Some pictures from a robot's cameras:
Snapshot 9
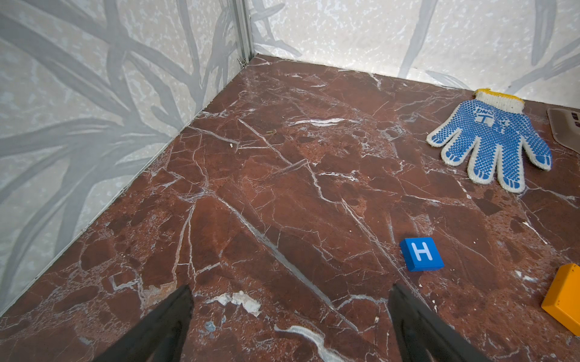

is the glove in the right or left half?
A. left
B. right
B. right
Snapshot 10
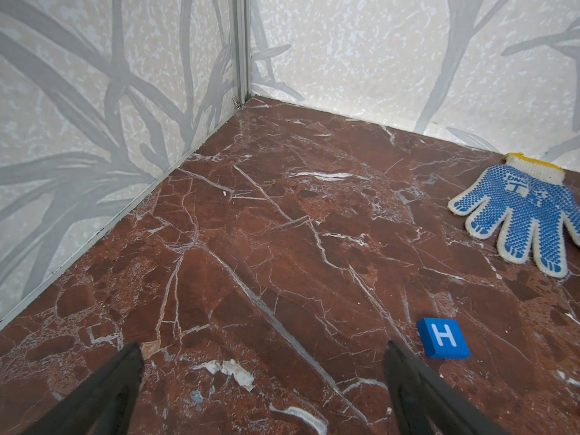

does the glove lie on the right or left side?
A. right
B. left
A. right
